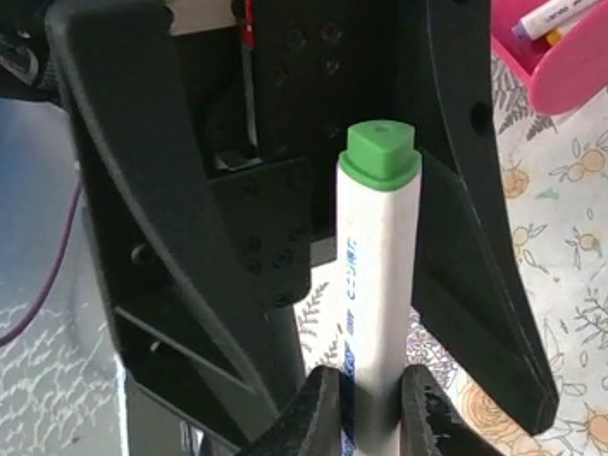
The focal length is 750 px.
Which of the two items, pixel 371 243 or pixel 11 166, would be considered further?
pixel 11 166

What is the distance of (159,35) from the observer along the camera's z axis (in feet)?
0.516

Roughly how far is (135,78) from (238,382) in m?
0.069

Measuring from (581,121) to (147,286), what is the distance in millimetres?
267

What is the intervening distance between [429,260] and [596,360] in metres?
0.162

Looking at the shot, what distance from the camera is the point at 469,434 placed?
0.100 meters

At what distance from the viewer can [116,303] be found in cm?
18.9

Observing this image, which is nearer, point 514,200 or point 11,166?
point 514,200

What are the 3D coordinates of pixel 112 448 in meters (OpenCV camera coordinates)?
(-0.132, 0.155, 0.524)

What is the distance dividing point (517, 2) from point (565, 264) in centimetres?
15.7

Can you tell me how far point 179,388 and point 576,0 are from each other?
291 mm

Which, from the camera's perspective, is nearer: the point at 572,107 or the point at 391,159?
the point at 391,159

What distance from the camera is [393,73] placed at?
201mm

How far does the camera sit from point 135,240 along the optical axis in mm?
184

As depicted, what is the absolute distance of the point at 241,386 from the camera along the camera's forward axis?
170 millimetres

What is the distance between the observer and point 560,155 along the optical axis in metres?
0.375

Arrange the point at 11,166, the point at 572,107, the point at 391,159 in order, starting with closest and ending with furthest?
the point at 391,159, the point at 572,107, the point at 11,166

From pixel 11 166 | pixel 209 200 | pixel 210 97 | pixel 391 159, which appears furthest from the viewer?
pixel 11 166

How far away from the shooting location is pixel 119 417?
1.742 feet

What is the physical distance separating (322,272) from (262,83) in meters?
0.278

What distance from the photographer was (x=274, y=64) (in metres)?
0.184

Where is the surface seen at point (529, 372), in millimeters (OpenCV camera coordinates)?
(55, 35, 176)

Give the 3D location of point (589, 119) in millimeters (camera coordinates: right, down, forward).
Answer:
(146, -55, 372)
